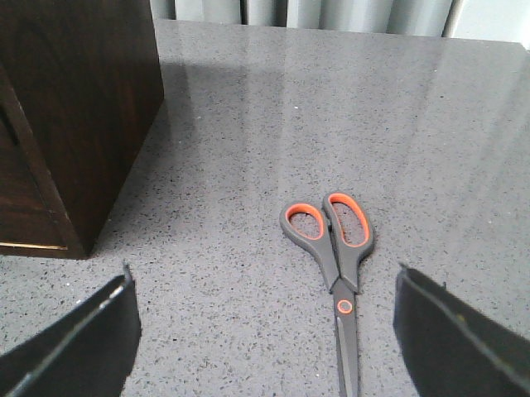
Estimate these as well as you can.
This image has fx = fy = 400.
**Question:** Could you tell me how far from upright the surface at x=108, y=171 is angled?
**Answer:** 1 deg

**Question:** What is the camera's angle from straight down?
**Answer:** 45 deg

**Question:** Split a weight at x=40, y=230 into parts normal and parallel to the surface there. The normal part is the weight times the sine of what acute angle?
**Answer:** 1 deg

